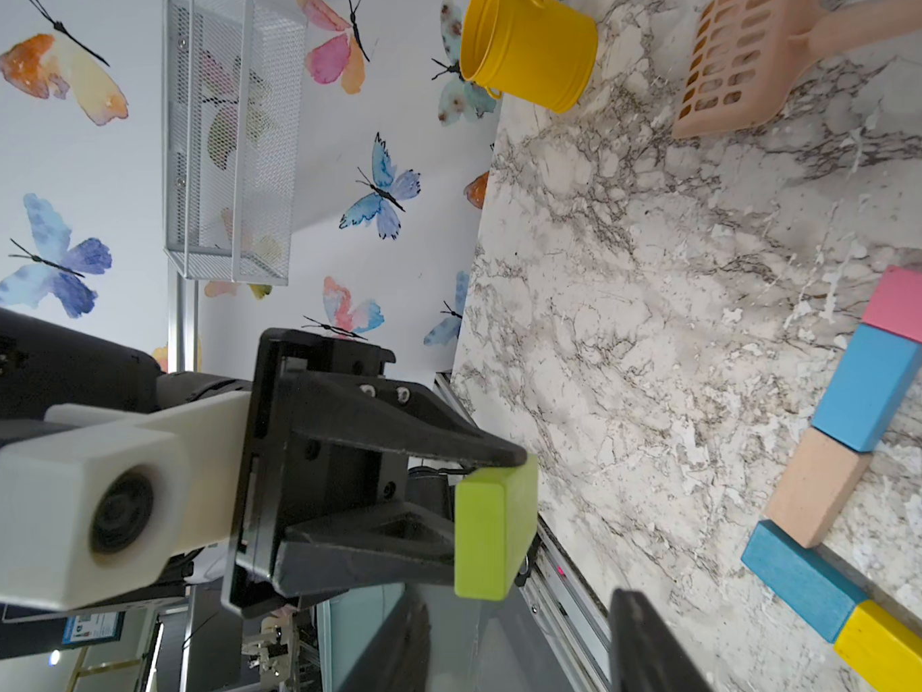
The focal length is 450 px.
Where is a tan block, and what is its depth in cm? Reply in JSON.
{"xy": [822, 472], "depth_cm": 25.2}
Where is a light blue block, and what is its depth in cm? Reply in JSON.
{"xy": [880, 362], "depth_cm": 23.0}
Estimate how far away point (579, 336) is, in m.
0.471
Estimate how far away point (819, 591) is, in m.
0.251
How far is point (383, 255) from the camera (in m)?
0.724
